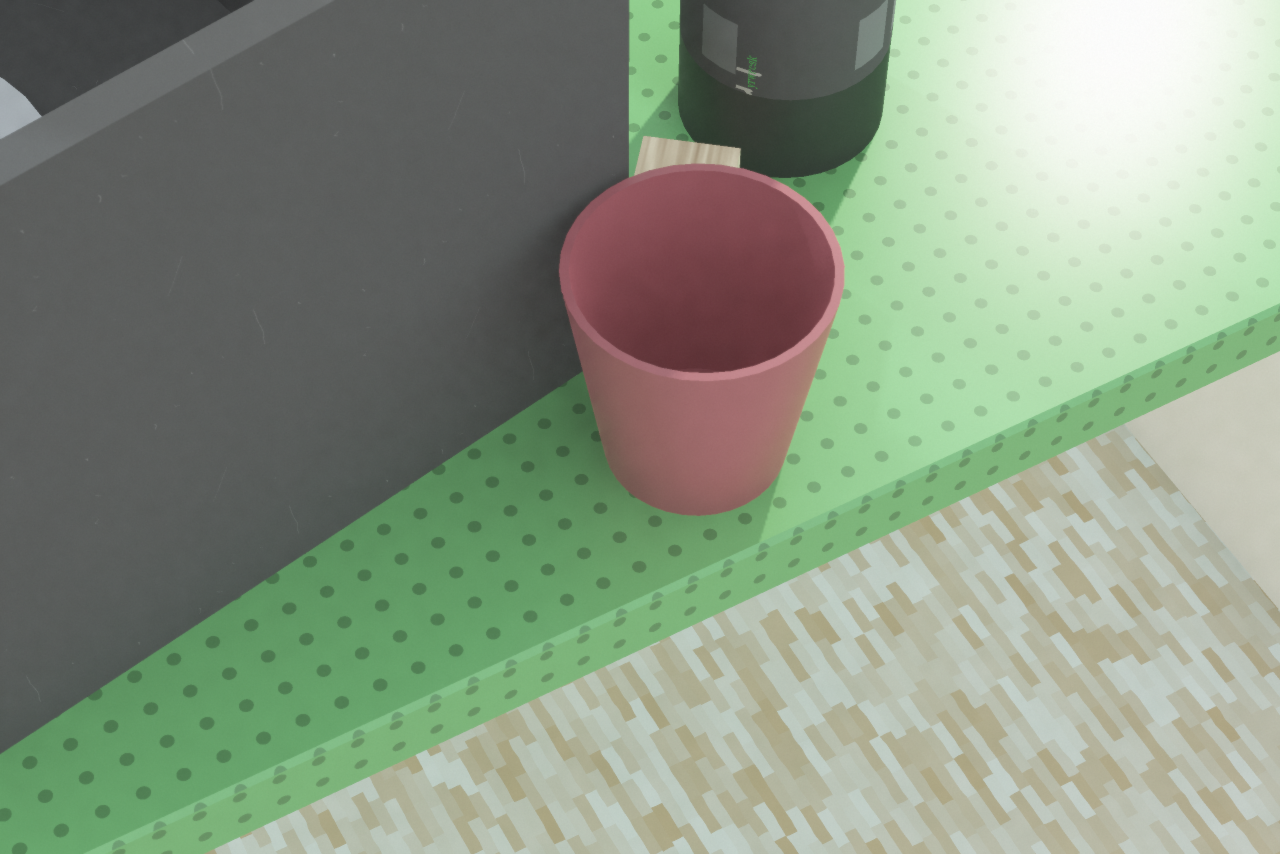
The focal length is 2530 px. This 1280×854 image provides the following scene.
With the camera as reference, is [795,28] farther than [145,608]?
Yes

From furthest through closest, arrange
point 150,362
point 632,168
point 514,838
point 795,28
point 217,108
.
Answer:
point 514,838 → point 632,168 → point 795,28 → point 150,362 → point 217,108

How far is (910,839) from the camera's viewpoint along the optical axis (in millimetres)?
1593

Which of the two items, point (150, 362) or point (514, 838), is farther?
point (514, 838)

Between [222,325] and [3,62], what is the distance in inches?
11.19

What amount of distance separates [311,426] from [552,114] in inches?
4.73

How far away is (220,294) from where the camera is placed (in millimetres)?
699

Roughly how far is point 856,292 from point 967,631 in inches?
32.96

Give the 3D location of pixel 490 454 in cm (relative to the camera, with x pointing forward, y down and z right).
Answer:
(83.9, 0.9, -5.0)

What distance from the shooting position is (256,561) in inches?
31.43

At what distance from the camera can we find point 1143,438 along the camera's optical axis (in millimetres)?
1775

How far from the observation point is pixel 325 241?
716 mm

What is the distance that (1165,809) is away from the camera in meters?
1.607

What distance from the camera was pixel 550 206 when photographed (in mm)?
783

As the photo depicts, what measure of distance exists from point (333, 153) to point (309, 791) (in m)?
0.210

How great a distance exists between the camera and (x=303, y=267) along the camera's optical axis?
71.7cm

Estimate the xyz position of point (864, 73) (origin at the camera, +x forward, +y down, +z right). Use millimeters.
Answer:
(887, -124, 79)
